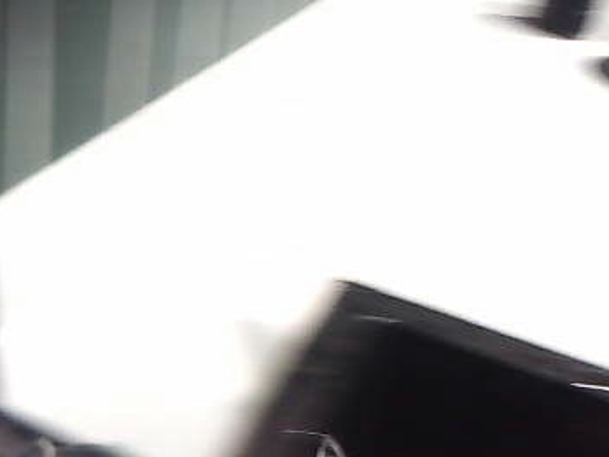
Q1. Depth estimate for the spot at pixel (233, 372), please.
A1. 35.1 cm.

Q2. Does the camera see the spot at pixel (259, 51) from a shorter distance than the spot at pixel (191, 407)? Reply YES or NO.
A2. NO.

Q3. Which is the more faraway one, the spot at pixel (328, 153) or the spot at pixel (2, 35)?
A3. The spot at pixel (328, 153).

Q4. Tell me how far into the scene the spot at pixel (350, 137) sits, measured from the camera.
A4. 59.4 cm.

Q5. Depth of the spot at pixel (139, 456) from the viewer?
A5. 30.5 cm.

